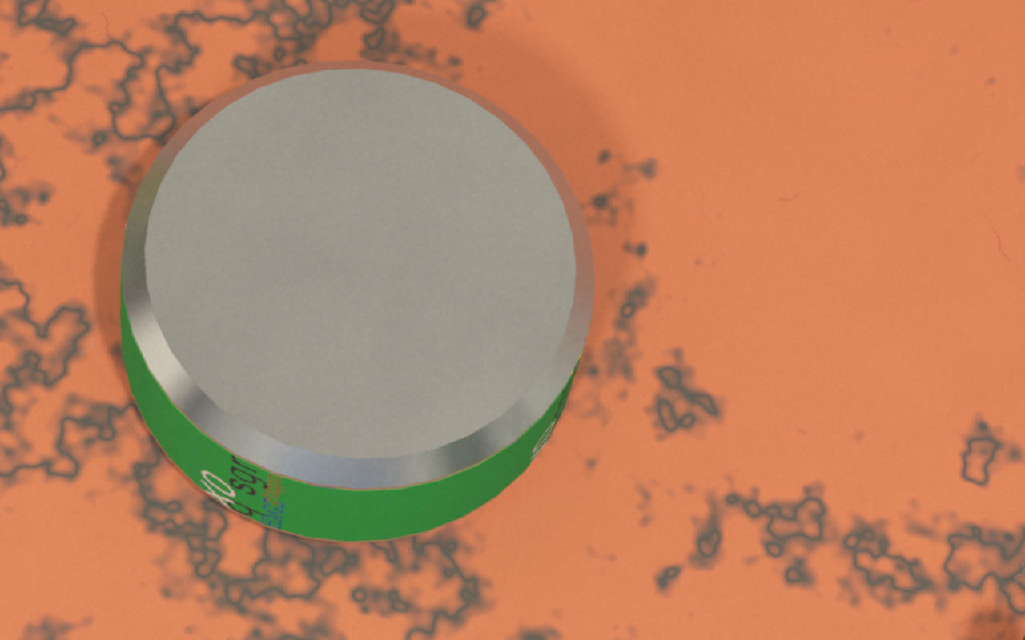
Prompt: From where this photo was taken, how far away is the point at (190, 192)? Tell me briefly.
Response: Maybe 60.2 centimeters.

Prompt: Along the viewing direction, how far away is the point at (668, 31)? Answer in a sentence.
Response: It's about 66.7 centimeters away.

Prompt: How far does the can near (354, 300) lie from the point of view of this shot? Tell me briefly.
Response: Depth: 59.6 centimeters.

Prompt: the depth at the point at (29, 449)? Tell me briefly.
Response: Roughly 61.5 centimeters from the viewpoint.

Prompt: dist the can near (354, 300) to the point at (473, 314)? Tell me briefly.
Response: 2.1 centimeters

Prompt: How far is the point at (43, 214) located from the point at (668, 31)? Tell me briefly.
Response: 12.9 centimeters or so.

